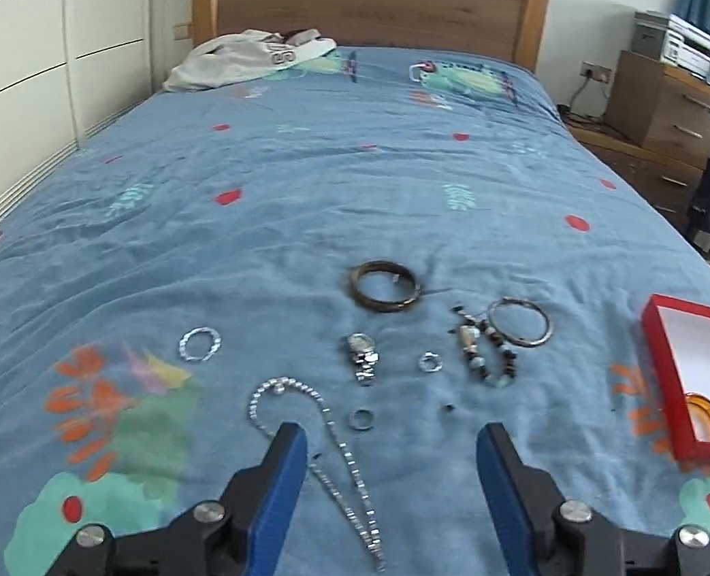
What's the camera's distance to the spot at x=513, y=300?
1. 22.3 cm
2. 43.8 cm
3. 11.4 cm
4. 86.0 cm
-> 2
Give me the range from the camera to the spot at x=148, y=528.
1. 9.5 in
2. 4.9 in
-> 1
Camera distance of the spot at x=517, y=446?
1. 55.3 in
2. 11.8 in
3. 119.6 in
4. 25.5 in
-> 2
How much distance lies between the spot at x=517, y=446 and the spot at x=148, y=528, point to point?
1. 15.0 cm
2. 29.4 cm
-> 2
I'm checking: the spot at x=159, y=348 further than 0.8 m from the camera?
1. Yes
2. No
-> 2
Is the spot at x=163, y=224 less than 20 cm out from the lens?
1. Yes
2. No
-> 2
